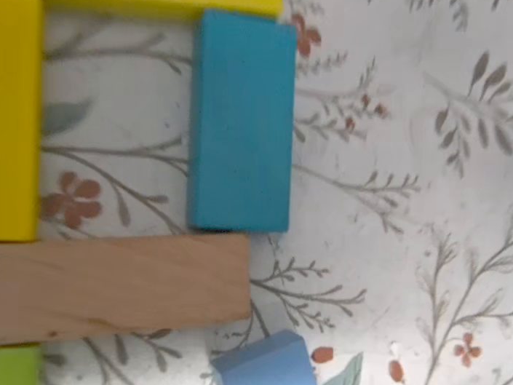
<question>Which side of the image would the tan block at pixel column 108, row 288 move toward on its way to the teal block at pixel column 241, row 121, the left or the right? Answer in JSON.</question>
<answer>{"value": "right"}</answer>
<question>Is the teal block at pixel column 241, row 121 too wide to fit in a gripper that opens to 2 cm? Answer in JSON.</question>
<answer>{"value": true}</answer>
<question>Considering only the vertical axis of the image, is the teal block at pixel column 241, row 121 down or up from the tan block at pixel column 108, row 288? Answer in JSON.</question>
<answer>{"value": "up"}</answer>
